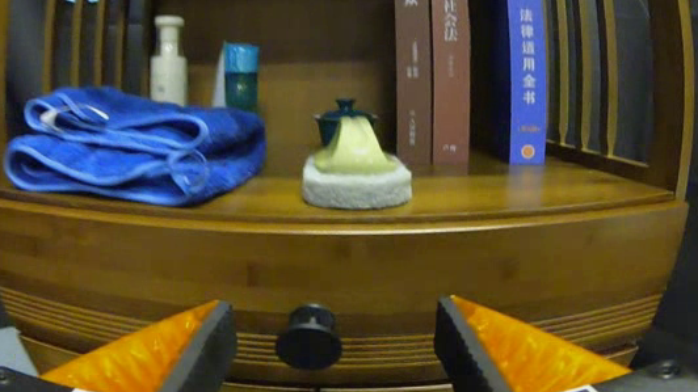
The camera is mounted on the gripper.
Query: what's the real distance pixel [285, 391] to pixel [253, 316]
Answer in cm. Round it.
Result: 8
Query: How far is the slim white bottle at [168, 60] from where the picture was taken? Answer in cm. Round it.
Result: 43
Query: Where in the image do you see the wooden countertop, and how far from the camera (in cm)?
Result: [541, 185], 32cm
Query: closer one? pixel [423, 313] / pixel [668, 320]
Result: pixel [423, 313]
